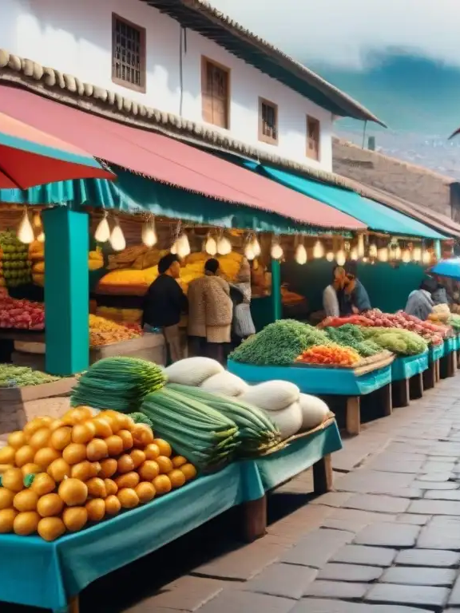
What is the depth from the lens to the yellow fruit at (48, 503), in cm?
381.4
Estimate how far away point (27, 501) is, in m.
3.861
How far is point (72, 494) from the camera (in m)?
3.871
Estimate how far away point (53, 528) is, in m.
3.756
